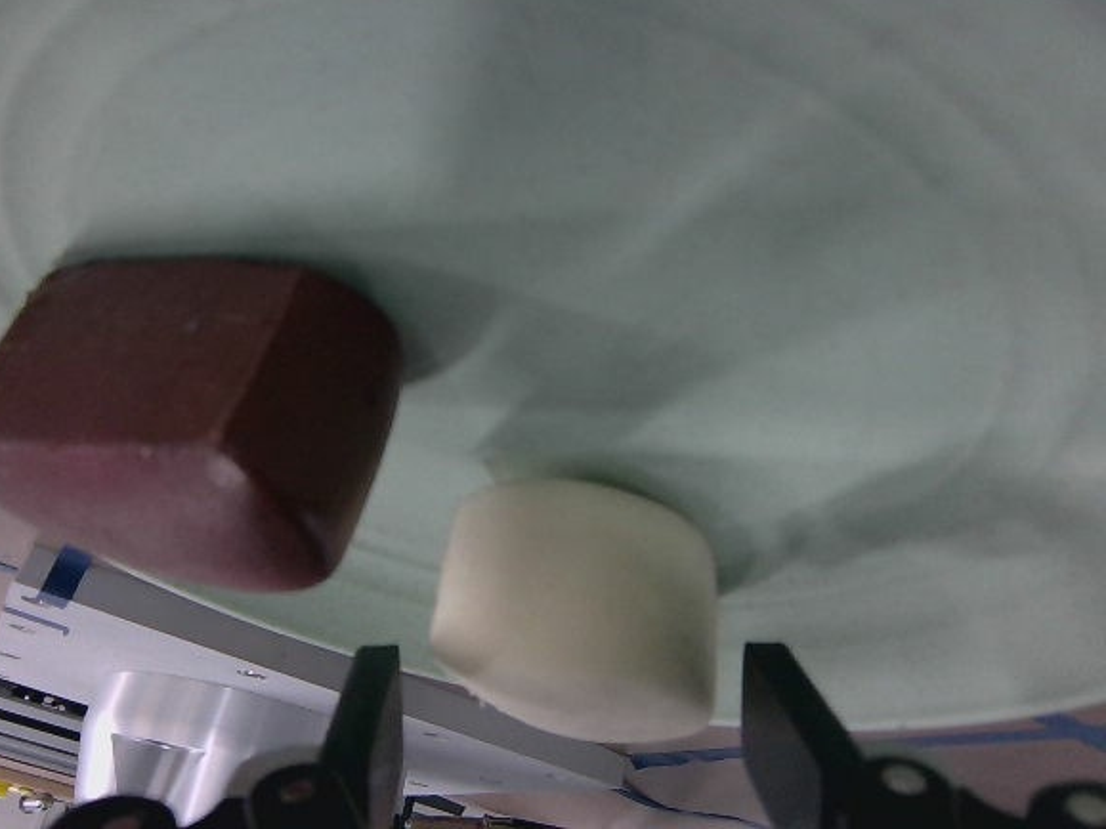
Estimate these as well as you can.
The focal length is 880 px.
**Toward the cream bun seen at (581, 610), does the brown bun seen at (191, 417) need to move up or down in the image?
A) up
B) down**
B)

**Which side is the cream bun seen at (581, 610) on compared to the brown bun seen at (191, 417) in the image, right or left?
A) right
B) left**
A)

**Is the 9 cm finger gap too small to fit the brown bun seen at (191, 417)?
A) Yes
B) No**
B)

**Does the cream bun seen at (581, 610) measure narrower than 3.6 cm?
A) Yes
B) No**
B)

